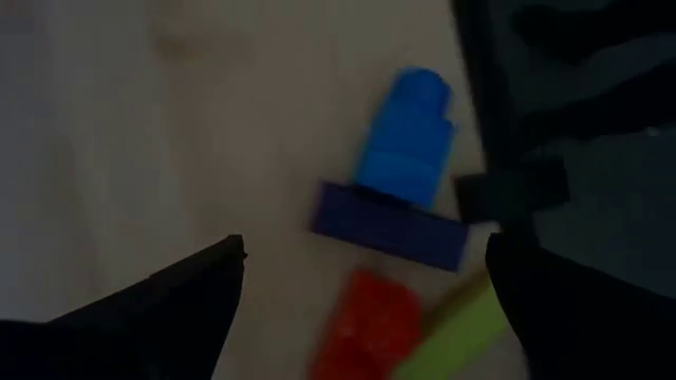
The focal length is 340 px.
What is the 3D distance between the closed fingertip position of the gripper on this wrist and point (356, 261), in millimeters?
66

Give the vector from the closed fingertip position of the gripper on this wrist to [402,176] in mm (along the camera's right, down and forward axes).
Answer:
(16, -26, 33)

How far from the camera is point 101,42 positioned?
6.21 inches

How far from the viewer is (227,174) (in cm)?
16.6

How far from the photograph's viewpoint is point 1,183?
15.4 centimetres

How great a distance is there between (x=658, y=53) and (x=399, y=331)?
212 mm

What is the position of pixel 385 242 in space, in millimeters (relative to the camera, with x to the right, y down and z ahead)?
(21, 23, 161)

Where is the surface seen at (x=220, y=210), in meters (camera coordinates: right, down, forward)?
(-0.058, 0.008, 0.165)

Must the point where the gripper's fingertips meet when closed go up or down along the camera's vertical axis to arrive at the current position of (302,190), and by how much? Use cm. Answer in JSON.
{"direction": "up", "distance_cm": 2.0}

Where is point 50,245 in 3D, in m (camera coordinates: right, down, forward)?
(-0.135, 0.024, 0.157)

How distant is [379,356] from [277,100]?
0.413ft

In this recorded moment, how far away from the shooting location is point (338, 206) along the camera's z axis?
0.159 metres

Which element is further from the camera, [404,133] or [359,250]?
[359,250]

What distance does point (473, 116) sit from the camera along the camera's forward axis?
180 mm

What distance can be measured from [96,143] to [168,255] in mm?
62

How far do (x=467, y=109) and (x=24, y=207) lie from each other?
0.718 ft

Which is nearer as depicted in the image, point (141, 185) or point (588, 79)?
point (141, 185)

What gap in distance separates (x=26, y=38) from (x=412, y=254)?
20.3cm

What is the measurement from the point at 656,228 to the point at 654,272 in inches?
1.00

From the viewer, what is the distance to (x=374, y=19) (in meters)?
0.172

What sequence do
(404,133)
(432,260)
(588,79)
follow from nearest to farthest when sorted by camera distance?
(404,133)
(432,260)
(588,79)

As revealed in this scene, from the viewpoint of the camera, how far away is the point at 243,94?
0.543ft

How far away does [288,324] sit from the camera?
0.170 meters

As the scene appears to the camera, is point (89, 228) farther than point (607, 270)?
No

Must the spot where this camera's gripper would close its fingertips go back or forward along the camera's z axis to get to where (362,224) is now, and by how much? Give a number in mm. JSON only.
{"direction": "forward", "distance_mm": 50}

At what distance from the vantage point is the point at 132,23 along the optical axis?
0.522 ft

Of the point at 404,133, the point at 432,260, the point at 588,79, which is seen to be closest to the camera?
the point at 404,133
